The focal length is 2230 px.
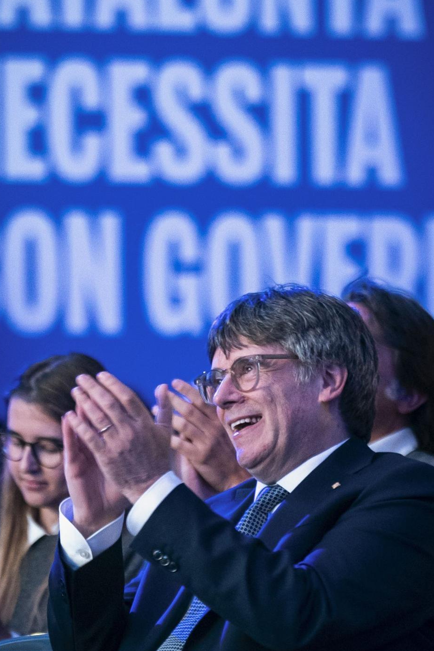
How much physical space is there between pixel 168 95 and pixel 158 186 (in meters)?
0.38

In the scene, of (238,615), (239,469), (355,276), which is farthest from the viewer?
(355,276)

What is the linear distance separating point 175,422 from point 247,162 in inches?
171

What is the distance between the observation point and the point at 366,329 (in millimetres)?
4211

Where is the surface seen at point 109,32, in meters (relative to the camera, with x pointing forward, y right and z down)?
(9.31, -0.45, -1.23)

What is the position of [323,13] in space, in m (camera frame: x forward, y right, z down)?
(9.42, 0.45, -1.32)

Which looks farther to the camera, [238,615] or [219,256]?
[219,256]

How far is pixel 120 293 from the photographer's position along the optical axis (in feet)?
30.0

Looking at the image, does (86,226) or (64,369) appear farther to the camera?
(86,226)

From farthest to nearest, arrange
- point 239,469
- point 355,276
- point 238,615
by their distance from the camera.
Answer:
point 355,276
point 239,469
point 238,615

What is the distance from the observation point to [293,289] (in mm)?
4208

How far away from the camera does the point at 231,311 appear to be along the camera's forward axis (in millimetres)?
4157

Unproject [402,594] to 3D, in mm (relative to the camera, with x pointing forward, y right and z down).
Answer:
(3462, 289, 418)

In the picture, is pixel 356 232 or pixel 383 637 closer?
pixel 383 637

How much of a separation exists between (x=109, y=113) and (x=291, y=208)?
0.85 m

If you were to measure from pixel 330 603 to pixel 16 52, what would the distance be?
243 inches

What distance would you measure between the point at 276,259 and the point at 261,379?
205 inches

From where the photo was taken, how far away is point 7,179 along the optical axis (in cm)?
915

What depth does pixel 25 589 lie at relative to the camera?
5.88 m

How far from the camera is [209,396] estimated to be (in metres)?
4.36

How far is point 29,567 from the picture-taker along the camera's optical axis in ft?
19.5

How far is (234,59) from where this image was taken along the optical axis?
9.33m

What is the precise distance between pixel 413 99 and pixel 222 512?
534 centimetres
